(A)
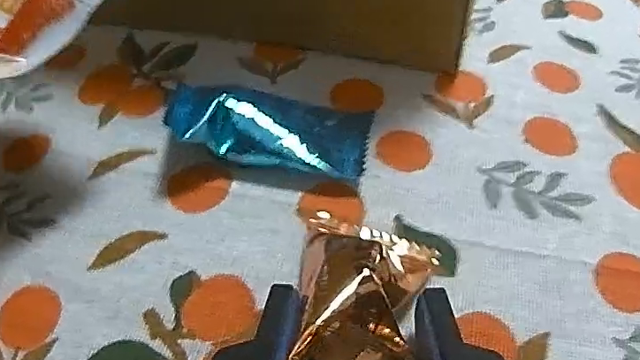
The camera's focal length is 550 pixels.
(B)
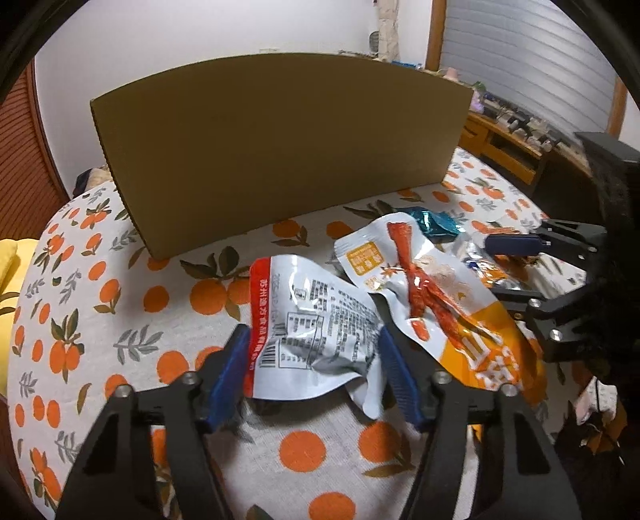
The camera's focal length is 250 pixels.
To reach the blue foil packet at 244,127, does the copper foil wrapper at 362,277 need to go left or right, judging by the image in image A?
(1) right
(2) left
2
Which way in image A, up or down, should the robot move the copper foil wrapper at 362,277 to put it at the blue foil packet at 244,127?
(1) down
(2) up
2
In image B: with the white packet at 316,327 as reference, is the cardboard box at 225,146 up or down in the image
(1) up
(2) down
1
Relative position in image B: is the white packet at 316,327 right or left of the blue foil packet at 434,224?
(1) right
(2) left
2
